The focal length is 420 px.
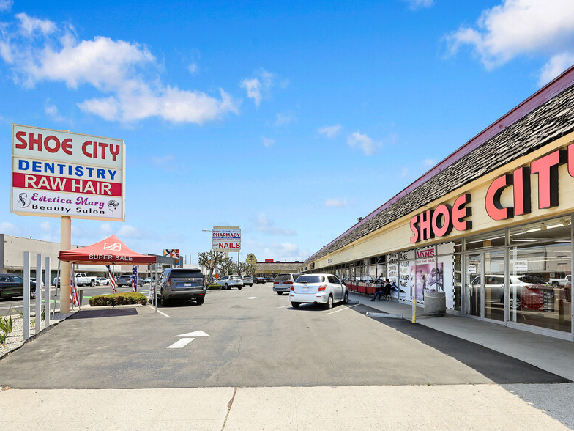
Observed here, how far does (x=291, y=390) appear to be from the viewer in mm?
6164

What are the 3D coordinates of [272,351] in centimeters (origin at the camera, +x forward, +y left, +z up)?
(899, 30, -289)

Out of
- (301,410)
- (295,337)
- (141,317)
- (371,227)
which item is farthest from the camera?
(371,227)

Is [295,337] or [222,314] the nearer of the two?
[295,337]

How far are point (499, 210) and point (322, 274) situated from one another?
10.5m

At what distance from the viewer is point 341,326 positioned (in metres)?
13.0

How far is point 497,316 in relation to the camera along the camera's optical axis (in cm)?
1297

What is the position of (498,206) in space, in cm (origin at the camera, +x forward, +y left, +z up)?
(1036, -517, 22)

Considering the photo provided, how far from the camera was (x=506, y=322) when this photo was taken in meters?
12.4

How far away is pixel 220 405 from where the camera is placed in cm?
553

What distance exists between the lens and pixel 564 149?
824 centimetres

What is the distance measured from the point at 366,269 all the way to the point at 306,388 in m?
25.4

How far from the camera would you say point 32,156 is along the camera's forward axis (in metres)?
16.9

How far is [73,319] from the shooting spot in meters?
15.4

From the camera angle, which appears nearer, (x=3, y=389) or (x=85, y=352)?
(x=3, y=389)

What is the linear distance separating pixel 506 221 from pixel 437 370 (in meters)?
4.58

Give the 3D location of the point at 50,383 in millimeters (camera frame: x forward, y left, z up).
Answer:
(6762, 3790, -2697)

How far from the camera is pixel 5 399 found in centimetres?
600

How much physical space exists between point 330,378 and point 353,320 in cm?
789

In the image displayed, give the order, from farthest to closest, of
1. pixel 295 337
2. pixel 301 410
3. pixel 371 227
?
pixel 371 227 > pixel 295 337 > pixel 301 410

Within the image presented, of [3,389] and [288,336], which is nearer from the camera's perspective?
[3,389]

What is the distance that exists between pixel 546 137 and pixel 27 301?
12.4 metres

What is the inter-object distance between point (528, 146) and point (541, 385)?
5.06 metres
